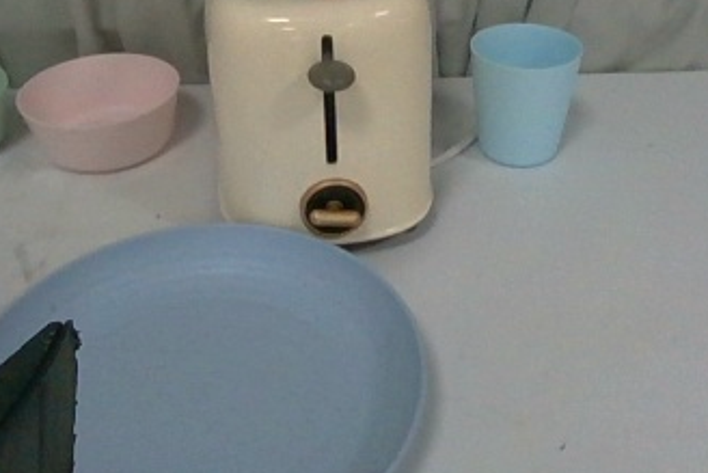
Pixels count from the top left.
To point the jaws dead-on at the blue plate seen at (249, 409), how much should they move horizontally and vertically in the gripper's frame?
Left: 46 millimetres, then down: 258 millimetres.
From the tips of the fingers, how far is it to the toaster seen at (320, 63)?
360 millimetres.
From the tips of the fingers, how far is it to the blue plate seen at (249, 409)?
343 millimetres.
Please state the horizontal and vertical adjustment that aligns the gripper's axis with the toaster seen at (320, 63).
Left: 12 millimetres, then down: 126 millimetres.
